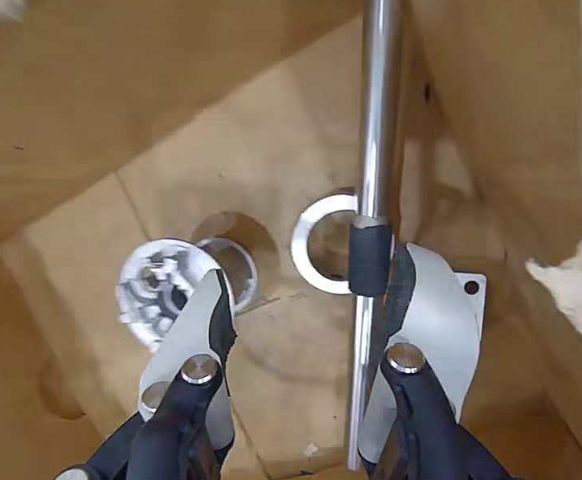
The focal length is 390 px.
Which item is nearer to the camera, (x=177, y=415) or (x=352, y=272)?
(x=177, y=415)

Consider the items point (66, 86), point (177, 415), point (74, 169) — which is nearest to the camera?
point (177, 415)

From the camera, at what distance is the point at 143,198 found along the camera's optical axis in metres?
0.235

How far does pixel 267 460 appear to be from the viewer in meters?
0.239

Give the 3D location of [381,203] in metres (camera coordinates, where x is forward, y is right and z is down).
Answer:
(0.160, 0.036, -0.015)

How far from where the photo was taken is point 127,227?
24.1 centimetres

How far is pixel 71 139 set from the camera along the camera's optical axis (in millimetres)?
177

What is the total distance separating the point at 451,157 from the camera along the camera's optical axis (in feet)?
0.603

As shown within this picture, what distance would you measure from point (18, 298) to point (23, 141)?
162 mm

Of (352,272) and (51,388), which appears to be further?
(51,388)

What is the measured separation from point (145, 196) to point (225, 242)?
5.9 centimetres

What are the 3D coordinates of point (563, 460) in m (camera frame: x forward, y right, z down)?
(0.148, 0.118, 0.096)

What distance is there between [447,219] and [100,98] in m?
0.162

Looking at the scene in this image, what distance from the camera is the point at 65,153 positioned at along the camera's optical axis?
0.188 meters

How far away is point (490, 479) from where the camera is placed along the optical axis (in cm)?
6.8

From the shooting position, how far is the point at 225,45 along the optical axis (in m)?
0.162

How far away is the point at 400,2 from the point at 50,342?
0.301 meters

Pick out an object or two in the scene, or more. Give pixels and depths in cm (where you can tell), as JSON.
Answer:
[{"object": "ring", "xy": [302, 246]}, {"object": "box", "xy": [58, 56], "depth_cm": 12.2}, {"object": "metal rod", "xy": [379, 96], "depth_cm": 15.6}]
